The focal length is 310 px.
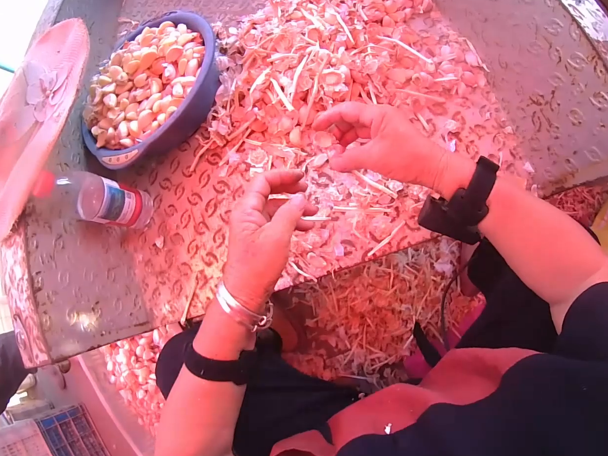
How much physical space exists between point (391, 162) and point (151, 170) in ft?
1.372

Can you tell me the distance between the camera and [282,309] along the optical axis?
746 mm

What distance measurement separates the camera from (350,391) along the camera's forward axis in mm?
418

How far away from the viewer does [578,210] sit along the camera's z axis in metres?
0.602

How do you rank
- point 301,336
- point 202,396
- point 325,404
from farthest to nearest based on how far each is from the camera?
point 301,336 > point 325,404 > point 202,396

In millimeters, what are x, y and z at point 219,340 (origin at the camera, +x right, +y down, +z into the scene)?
(-74, 96, 242)

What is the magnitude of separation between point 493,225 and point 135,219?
481 millimetres

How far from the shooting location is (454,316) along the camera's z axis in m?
0.648

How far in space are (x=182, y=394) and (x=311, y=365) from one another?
0.558m

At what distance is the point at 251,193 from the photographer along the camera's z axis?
268mm

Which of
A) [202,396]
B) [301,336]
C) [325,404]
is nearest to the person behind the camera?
[202,396]

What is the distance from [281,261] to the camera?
0.815 feet

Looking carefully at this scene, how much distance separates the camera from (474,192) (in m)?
0.240

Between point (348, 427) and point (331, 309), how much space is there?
1.370 ft

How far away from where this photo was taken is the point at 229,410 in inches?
9.68

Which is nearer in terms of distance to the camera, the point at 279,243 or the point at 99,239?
the point at 279,243

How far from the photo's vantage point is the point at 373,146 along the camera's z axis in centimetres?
27.0

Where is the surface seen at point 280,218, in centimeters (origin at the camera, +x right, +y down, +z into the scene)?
(-2.1, -0.9, 26.5)

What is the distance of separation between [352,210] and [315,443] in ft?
0.952

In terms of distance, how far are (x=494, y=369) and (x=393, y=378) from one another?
0.530 meters

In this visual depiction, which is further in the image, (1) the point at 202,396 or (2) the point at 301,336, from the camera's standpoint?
(2) the point at 301,336

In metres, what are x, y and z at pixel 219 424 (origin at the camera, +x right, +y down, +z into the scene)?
(-0.083, 0.180, 0.232)

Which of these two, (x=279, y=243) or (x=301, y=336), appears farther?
(x=301, y=336)
